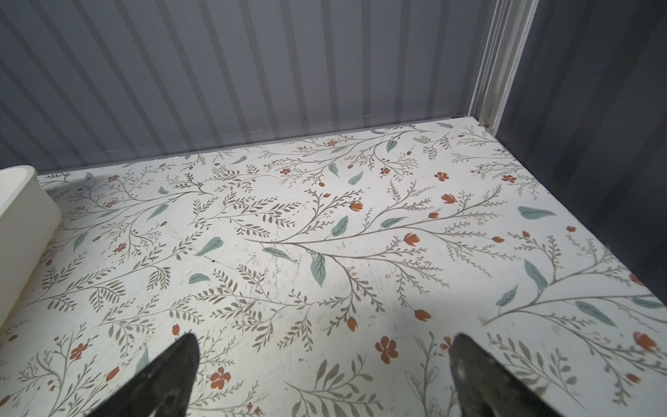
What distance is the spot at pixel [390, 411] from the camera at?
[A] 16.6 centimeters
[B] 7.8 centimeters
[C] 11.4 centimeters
[A]
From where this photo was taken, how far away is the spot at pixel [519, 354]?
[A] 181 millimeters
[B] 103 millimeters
[A]
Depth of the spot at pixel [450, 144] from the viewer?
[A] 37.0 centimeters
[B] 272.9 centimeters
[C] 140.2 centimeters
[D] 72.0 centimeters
[A]
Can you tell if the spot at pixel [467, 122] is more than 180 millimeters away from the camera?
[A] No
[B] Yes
[B]
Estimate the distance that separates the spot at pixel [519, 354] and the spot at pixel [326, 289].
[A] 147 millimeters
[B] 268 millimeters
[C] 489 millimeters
[A]
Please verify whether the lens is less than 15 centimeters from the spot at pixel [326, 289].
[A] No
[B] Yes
[A]
